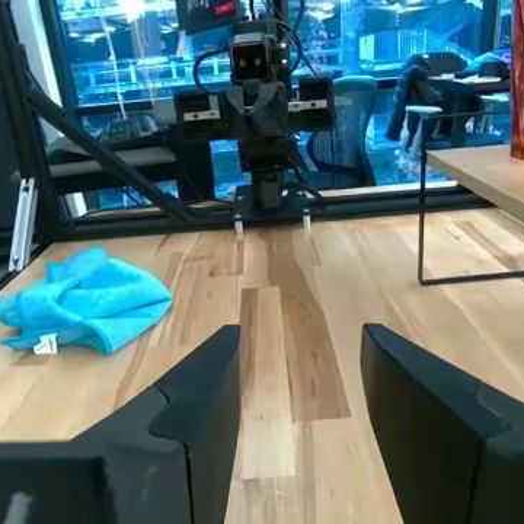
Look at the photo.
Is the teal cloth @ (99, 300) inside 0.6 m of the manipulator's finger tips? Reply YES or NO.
YES
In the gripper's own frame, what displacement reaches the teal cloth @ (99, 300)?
left: 0.180 m, down: 0.150 m and forward: 0.347 m
